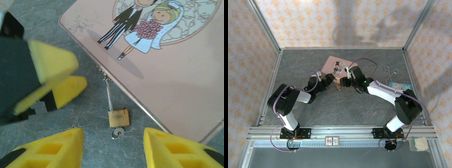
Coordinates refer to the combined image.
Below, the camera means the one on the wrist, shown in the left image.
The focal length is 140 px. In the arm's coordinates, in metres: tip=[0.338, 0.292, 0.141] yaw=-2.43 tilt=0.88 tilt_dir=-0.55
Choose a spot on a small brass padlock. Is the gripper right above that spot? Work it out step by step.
Small brass padlock: pixel (118, 117)
Going straight down, the gripper lands at: (128, 134)
Gap right in the picture: about -0.031 m
Gap up in the picture: about 0.024 m
Picture right, in the arm's axes = (cos(yaw), sin(yaw)) = (cos(-2.43), sin(-2.43)) = (-0.757, -0.653)
Picture up, in the arm's axes = (-sin(yaw), cos(yaw)) = (0.653, -0.757)
Move = gap right * picture right + gap up * picture up = -0.031 * (-0.757, -0.653) + 0.024 * (0.653, -0.757) = (0.039, 0.002) m
Goal = tip + move = (0.338, 0.292) + (0.039, 0.002) = (0.377, 0.294) m
Distance to move = sqrt(0.039^2 + 0.002^2) = 0.039 m
Lined up (within 0.02 m)? 0.039 >= 0.02, so no
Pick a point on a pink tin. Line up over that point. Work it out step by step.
Pink tin: pixel (168, 77)
Going straight down, the gripper lands at: (128, 134)
Gap right in the picture: about 0.042 m
Gap up in the picture: about 0.051 m
Picture right, in the arm's axes = (cos(yaw), sin(yaw)) = (cos(-2.43), sin(-2.43)) = (-0.757, -0.653)
Picture up, in the arm's axes = (-sin(yaw), cos(yaw)) = (0.653, -0.757)
Move = gap right * picture right + gap up * picture up = 0.042 * (-0.757, -0.653) + 0.051 * (0.653, -0.757) = (0.002, -0.066) m
Goal = tip + move = (0.338, 0.292) + (0.002, -0.066) = (0.340, 0.226) m
Distance to move = sqrt(0.002^2 + (-0.066)^2) = 0.066 m
Lined up to begin with (within 0.02 m)? 0.066 >= 0.02, so no
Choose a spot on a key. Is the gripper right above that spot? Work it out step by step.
Key: pixel (118, 133)
Going straight down, the gripper lands at: (128, 134)
Gap right in the picture: about -0.037 m
Gap up in the picture: about 0.003 m
Picture right, in the arm's axes = (cos(yaw), sin(yaw)) = (cos(-2.43), sin(-2.43)) = (-0.757, -0.653)
Picture up, in the arm's axes = (-sin(yaw), cos(yaw)) = (0.653, -0.757)
Move = gap right * picture right + gap up * picture up = -0.037 * (-0.757, -0.653) + 0.003 * (0.653, -0.757) = (0.030, 0.022) m
Goal = tip + move = (0.338, 0.292) + (0.030, 0.022) = (0.368, 0.314) m
Distance to move = sqrt(0.030^2 + 0.022^2) = 0.037 m
Lined up (within 0.02 m)? 0.037 >= 0.02, so no
